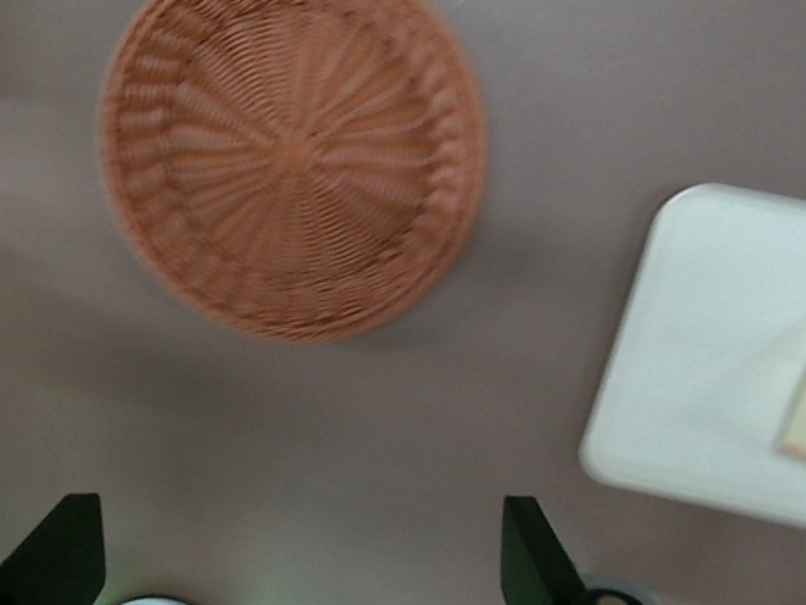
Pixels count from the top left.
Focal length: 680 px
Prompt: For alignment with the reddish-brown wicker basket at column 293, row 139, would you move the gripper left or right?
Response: Left

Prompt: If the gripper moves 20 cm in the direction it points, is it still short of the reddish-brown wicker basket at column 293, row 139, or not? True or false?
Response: True

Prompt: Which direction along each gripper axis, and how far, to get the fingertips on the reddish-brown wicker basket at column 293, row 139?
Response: Left: 3.8 cm, up: 10.6 cm, forward: 40.4 cm

